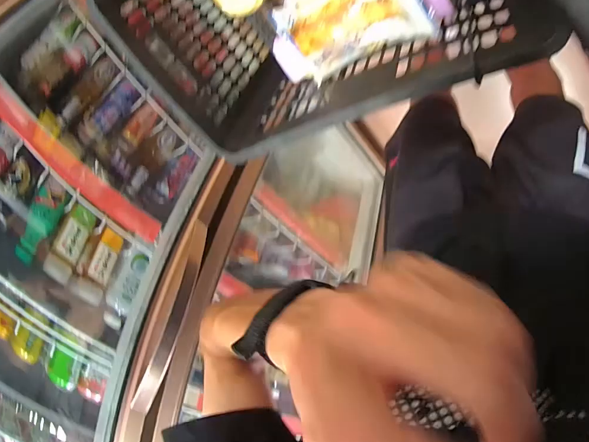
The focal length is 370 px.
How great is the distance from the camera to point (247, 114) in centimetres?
57.6

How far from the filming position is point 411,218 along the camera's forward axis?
0.465m

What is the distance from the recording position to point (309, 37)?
408 mm

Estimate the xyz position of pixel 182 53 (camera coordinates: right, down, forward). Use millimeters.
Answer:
(-183, -237, 494)

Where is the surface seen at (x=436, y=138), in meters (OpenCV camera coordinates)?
(0.214, -0.124, 0.511)

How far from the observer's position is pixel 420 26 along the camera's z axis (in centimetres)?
34.4

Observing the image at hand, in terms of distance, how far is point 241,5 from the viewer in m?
0.435

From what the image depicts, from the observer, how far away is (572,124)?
16.51 inches

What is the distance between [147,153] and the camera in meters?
0.809

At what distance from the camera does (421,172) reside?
1.608 ft

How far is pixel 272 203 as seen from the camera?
1.050 meters
